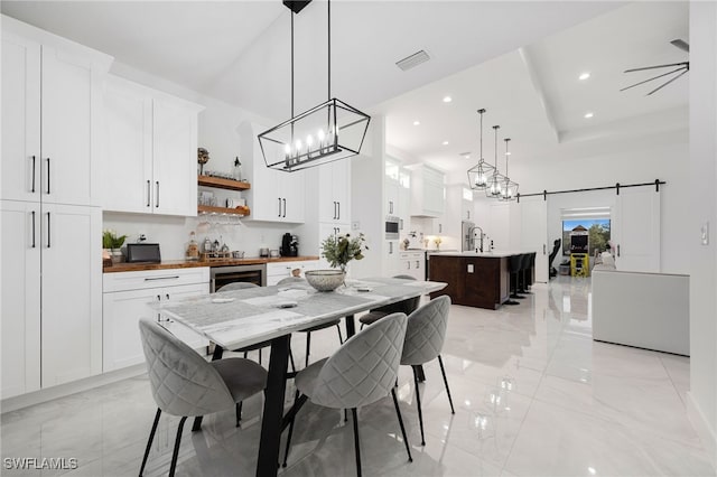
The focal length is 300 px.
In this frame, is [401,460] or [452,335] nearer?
[401,460]

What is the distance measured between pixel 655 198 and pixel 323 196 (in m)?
7.63

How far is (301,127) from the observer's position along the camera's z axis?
467cm

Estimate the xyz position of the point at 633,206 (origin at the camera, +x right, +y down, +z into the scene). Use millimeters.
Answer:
(6496, -754, 7043)

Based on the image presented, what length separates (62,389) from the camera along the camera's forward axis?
2285mm

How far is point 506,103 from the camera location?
4.79 m

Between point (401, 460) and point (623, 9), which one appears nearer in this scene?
point (401, 460)

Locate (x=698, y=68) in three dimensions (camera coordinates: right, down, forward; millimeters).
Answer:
(2041, -1019, 1790)

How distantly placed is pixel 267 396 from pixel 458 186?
845 cm

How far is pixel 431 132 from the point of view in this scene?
6.18m

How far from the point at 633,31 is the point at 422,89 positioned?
2.46m

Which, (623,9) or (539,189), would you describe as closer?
(623,9)

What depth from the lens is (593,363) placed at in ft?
9.21

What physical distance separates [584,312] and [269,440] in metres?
5.27

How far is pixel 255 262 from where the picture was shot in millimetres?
3459

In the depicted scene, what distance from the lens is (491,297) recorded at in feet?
16.0

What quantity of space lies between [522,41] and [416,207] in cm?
508

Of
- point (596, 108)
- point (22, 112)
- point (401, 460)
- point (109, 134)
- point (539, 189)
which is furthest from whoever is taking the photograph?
point (539, 189)

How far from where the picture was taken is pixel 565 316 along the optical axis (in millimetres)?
4578

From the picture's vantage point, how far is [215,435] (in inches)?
70.4

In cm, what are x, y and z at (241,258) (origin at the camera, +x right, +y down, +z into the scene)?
(-154, 26, 392)

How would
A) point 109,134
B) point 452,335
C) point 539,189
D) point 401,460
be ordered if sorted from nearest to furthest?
point 401,460 < point 109,134 < point 452,335 < point 539,189

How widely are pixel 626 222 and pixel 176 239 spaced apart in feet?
30.4
